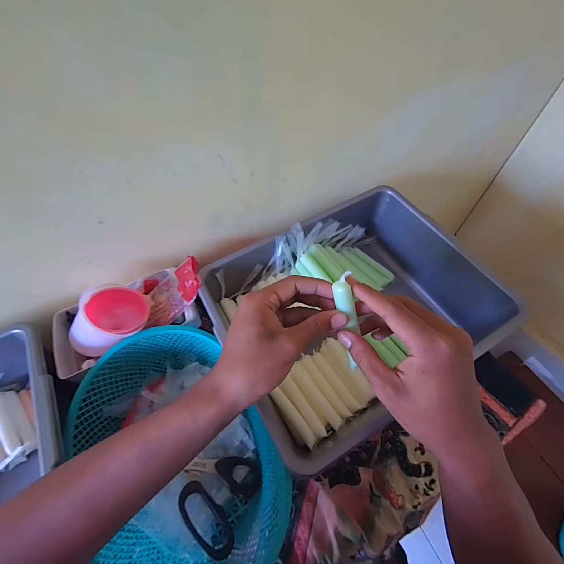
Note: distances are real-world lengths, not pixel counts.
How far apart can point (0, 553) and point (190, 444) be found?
0.428 ft

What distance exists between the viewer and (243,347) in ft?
0.754

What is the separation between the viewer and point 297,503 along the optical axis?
0.367 meters

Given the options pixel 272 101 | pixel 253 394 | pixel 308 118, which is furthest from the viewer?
pixel 308 118

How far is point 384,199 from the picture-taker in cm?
50.6

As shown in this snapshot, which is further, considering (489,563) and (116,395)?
(116,395)

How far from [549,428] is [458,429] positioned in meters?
0.790

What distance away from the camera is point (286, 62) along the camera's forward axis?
35.2 cm

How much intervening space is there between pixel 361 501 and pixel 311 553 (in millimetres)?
84

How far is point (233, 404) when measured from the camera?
0.221 meters

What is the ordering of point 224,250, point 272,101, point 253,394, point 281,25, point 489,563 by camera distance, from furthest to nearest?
point 224,250, point 272,101, point 281,25, point 489,563, point 253,394

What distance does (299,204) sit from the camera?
19.72 inches

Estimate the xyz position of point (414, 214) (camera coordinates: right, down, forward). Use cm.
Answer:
(22.4, -11.3, 47.2)

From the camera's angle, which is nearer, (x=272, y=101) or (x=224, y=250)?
(x=272, y=101)

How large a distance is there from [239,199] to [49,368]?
0.352 metres

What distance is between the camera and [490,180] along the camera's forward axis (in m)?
0.755

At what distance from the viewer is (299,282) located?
26.2 cm

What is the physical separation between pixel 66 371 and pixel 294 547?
15.33 inches

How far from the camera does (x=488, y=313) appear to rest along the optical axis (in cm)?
42.2

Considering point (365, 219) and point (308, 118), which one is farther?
point (365, 219)

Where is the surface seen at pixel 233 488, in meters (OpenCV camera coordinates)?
(-0.064, 0.270, 0.366)

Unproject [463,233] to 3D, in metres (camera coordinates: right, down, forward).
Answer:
(0.627, -0.169, 0.967)

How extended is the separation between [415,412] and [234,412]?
143 millimetres
